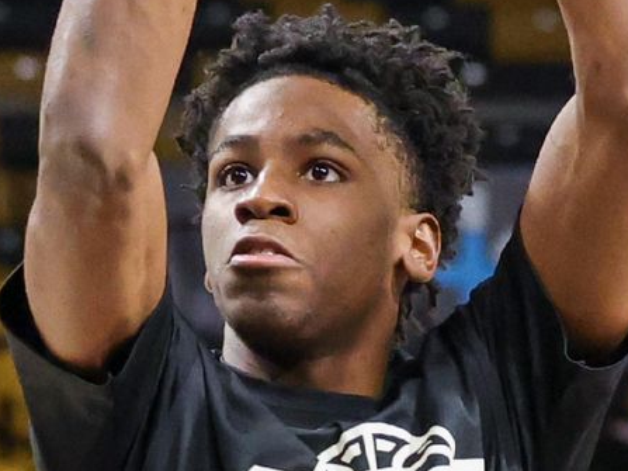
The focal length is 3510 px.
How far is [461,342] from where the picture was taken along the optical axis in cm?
362

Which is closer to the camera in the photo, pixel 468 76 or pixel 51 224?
pixel 51 224

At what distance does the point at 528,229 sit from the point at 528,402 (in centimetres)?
18

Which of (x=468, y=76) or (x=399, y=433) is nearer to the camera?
(x=399, y=433)

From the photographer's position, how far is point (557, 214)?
11.4 feet

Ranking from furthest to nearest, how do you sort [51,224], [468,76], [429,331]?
[468,76], [429,331], [51,224]

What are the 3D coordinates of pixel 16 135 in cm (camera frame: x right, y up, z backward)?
(-120, 40, -1417)

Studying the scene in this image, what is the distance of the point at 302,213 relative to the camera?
333 centimetres

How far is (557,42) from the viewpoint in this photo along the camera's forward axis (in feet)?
48.8

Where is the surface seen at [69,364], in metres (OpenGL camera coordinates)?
(-0.22, -0.12, -3.16)

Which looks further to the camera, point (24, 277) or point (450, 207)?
point (450, 207)

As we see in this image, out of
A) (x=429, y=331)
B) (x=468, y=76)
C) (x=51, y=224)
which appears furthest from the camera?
(x=468, y=76)

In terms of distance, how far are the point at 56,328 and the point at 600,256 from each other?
590 millimetres

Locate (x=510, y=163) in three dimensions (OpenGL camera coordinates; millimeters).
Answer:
(709, 258, -12650)

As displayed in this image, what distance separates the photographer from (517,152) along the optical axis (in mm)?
13005

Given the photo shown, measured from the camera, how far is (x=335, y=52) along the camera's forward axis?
3.56 meters

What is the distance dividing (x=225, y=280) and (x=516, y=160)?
953 cm

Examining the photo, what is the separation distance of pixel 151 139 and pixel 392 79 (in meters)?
0.54

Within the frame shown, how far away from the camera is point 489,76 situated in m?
14.6

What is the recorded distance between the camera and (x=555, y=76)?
14536 millimetres

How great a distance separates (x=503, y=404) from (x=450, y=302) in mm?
5533

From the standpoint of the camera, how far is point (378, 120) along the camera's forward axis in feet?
11.6

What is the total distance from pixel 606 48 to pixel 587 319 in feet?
0.99
